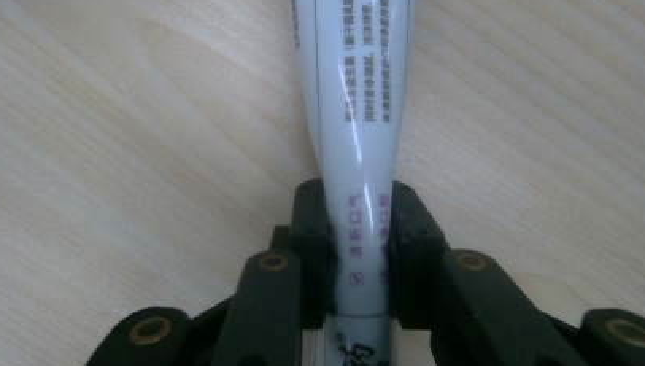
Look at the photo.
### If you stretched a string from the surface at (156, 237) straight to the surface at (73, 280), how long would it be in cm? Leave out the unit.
3.2

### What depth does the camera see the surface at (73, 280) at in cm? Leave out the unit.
11.6

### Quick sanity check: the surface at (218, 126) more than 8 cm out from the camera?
Yes

